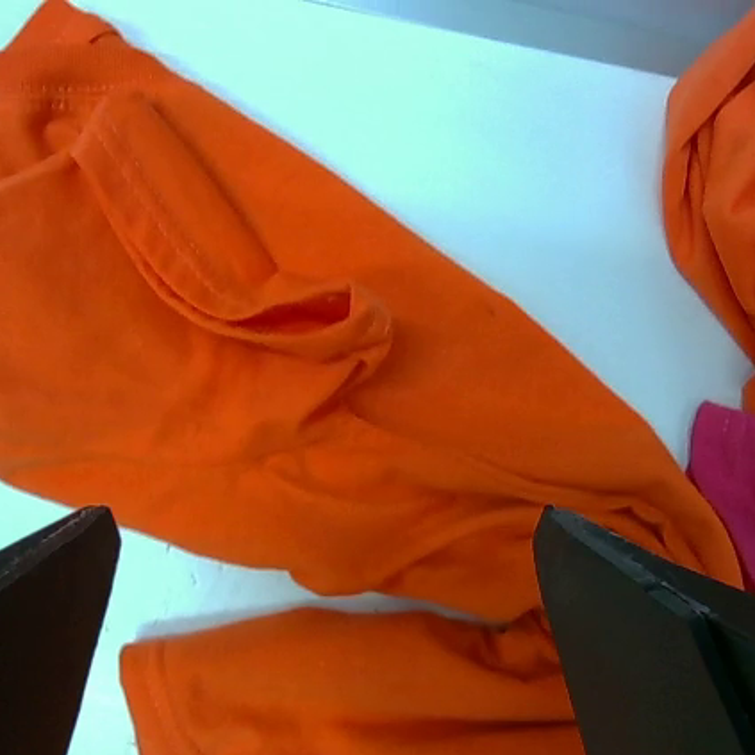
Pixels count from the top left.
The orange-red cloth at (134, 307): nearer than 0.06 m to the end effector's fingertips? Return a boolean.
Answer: false
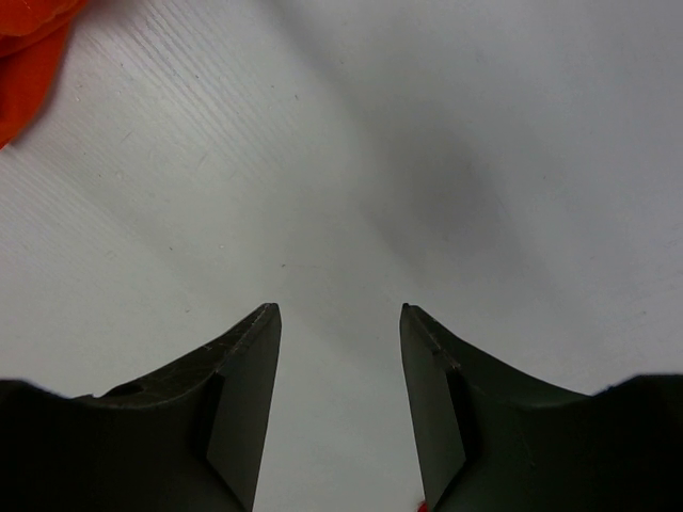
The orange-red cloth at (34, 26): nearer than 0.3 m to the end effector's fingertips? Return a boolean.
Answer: true
